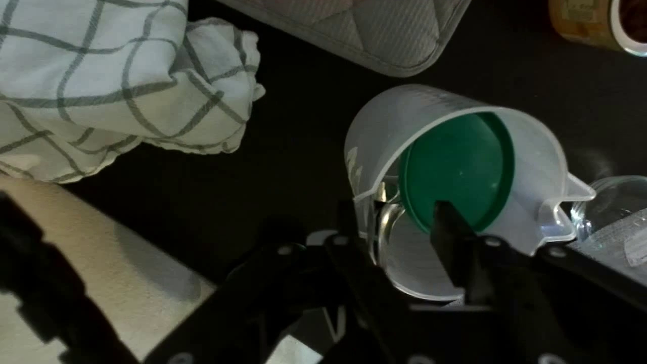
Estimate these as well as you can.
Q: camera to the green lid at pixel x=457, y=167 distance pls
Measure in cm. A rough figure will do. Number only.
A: 24
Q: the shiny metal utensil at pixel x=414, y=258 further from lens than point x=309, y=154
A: No
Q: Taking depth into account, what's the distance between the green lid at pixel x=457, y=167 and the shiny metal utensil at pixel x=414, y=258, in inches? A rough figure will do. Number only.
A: 3
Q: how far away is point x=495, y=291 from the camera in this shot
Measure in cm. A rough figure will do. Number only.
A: 9
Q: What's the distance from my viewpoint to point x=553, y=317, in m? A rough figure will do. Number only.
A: 0.08
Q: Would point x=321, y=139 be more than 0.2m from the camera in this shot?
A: Yes
